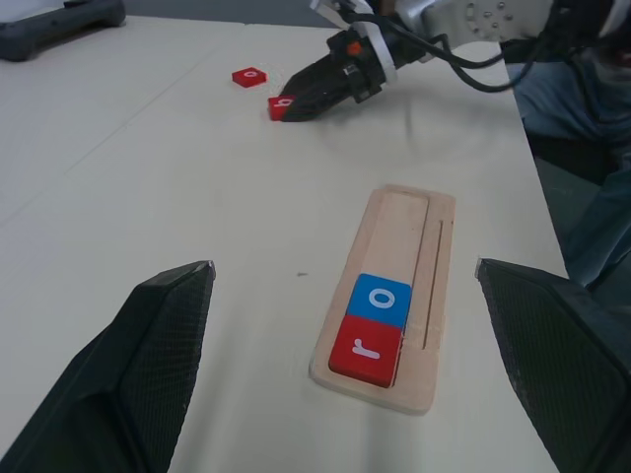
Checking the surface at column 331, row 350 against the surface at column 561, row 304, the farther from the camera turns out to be the surface at column 331, row 350.
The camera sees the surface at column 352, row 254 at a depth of 23.4 cm.
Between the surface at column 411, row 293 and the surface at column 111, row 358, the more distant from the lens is the surface at column 411, row 293.
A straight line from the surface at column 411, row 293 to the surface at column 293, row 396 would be 7.9 cm long.
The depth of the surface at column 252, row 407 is 17.3 cm.
